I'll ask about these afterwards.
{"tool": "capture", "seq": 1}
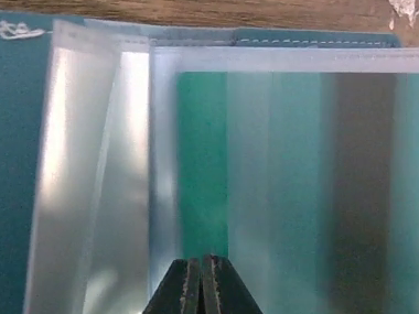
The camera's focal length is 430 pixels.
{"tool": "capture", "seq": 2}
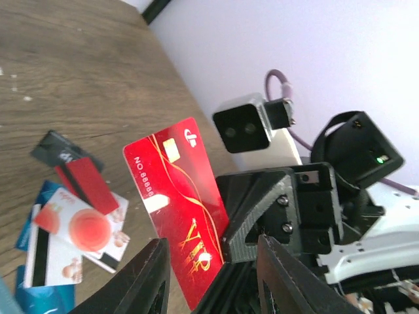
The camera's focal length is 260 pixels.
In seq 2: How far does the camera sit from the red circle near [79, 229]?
11.9 in
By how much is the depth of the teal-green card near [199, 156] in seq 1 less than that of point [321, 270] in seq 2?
12.5 in
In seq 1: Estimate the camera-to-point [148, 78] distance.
3.7 in
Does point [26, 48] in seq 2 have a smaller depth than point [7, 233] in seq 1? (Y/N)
N
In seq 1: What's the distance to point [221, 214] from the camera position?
4.0 in
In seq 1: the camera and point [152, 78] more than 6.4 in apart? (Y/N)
N
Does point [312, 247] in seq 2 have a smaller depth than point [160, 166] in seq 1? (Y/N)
N
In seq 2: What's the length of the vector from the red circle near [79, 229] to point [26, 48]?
11.3 in
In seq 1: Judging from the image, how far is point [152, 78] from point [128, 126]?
0.5 in
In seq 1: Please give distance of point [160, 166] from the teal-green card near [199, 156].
0.4 in
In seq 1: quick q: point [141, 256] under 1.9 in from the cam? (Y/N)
N
